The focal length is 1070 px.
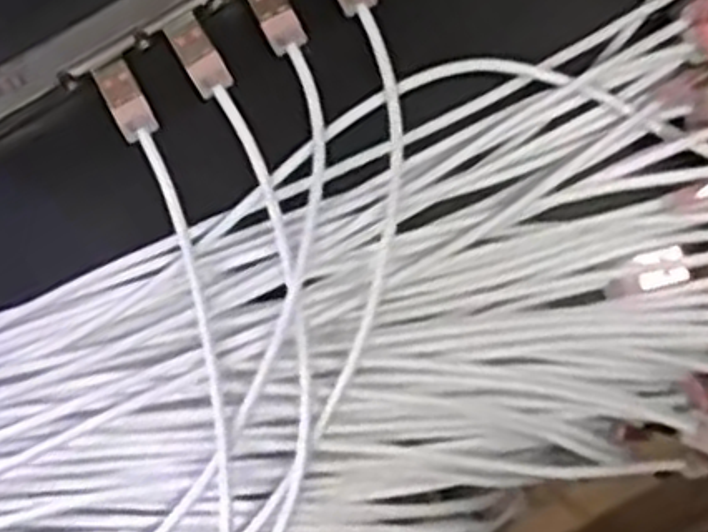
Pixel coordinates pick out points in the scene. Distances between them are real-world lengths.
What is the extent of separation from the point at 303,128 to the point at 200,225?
4.6 centimetres

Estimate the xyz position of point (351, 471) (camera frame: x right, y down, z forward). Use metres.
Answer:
(-0.001, 0.063, 0.339)

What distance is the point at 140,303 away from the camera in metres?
0.338

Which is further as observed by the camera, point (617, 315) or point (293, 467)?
point (617, 315)

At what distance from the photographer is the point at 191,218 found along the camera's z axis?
34.1cm

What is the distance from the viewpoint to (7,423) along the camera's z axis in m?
0.332

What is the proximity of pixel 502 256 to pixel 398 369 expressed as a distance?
5.2 cm

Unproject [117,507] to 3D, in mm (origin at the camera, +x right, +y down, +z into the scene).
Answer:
(-73, 74, 329)

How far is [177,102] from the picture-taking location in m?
0.346

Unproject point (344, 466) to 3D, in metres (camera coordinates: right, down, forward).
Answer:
(-0.003, 0.061, 0.337)

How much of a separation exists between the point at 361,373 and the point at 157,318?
6.6cm

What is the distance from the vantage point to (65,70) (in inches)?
13.36

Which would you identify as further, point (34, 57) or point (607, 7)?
point (607, 7)

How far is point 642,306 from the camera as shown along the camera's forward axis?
1.185 ft

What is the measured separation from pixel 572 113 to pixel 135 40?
0.479 ft

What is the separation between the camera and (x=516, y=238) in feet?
1.166

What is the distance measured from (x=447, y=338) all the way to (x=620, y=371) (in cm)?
5.9

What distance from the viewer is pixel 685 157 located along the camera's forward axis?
0.355 m

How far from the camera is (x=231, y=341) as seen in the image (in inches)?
13.08
